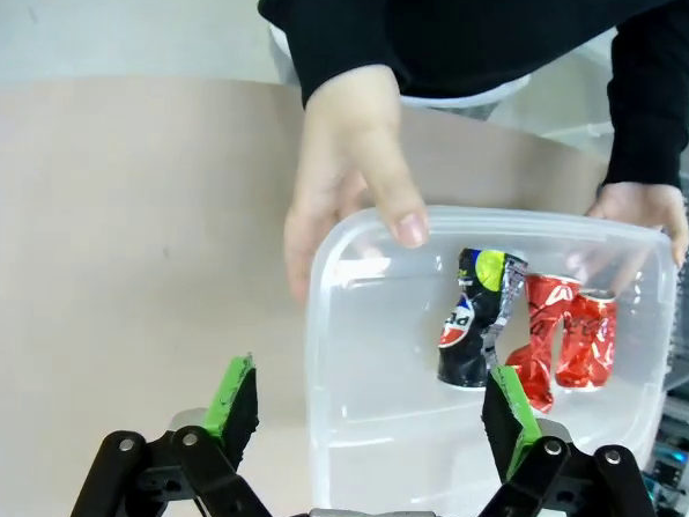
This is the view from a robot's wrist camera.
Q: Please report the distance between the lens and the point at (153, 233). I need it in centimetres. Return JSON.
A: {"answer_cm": 36.6}
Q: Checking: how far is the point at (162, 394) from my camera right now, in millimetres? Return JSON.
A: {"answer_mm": 372}
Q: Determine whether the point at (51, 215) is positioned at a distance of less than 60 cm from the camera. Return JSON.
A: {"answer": true}
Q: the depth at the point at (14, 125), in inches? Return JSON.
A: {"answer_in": 12.3}
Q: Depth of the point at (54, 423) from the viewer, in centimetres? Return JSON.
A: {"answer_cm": 33.4}
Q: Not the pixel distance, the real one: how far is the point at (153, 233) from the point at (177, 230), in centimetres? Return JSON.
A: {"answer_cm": 2.4}
